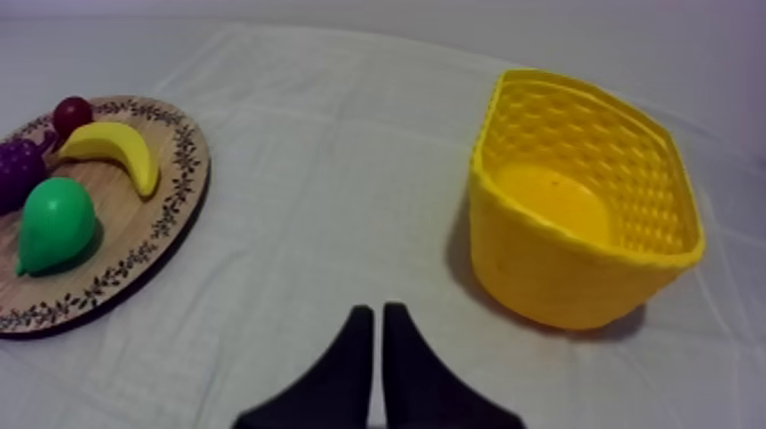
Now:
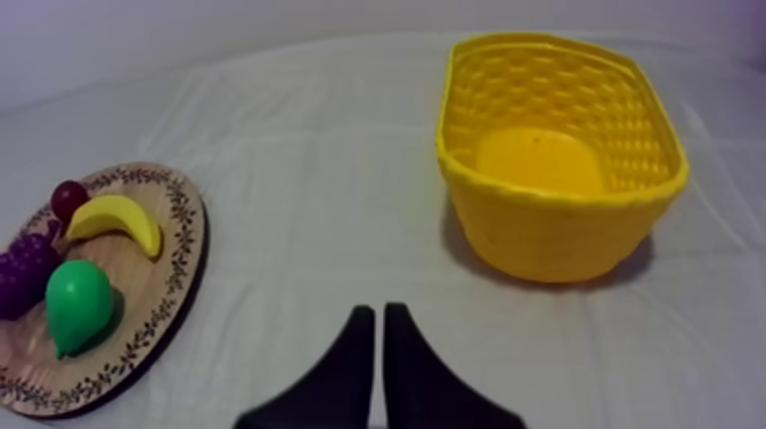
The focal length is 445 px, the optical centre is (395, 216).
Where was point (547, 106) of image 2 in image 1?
[573, 154]
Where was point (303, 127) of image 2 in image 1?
[328, 109]
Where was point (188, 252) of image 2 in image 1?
[183, 201]
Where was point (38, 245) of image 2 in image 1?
[28, 153]
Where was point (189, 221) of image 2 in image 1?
[191, 171]
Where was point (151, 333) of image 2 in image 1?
[123, 274]
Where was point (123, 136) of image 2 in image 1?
[143, 70]
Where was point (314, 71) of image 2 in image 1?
[349, 59]
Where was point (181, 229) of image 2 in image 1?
[181, 176]
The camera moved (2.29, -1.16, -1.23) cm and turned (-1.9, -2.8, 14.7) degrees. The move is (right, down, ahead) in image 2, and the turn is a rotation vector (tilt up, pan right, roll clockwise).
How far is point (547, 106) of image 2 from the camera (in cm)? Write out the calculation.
Match in image 1: (573, 154)
Lens distortion: too large to triangulate
Depth ≈ 42.0 cm
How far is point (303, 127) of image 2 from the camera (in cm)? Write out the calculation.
Match in image 1: (328, 109)
Lens distortion: small
With the camera's turn undone = (328, 109) rotated by (1.9, 2.8, -14.7) degrees = (323, 112)
Shift in x = 323 − 303 = 20 px
Pixels from centre = 323 − 395 = -72 px
Depth = (focal length × move right − pixels from centre × move ahead) / shift = (445 × 2.29 − (-72) × (-1.23)) / 20 = (1019.05 − 88.56) / 20 = 930.49 / 20 = 46.5 cm
